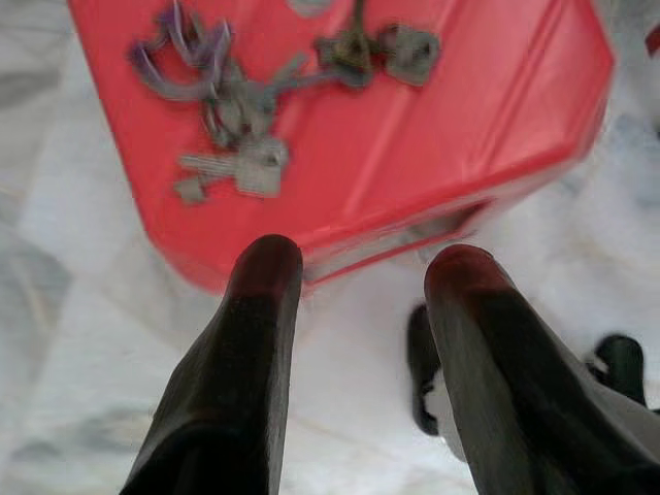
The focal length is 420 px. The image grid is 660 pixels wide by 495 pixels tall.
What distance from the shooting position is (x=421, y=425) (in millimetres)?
618

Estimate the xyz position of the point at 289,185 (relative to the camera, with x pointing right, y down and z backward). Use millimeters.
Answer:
(-20, -32, -213)

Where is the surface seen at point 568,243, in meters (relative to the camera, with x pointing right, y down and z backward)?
(0.358, -0.005, -0.613)

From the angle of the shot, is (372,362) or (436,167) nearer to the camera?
(436,167)

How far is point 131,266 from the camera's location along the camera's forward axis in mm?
675

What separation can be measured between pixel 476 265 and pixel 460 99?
0.145m

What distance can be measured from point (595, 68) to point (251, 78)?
17.2 cm

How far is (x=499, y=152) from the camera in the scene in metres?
0.206

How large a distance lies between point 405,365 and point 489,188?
1.538ft

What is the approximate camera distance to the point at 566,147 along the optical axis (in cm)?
20.3

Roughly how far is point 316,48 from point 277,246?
0.480 ft

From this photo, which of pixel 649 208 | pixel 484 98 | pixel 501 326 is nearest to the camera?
pixel 501 326

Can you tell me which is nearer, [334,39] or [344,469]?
[334,39]

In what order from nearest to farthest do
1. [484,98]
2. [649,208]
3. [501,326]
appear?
1. [501,326]
2. [484,98]
3. [649,208]

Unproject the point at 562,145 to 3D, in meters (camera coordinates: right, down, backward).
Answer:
(0.116, -0.050, -0.203)

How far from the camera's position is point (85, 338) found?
683mm

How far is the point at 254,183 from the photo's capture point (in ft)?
0.679

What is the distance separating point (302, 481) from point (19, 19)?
965 mm

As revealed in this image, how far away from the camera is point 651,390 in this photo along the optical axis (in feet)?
1.975

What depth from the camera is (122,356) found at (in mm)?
676

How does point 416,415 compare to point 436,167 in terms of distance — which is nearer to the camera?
point 436,167

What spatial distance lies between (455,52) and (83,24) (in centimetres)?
19.7

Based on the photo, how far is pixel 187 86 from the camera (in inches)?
8.16
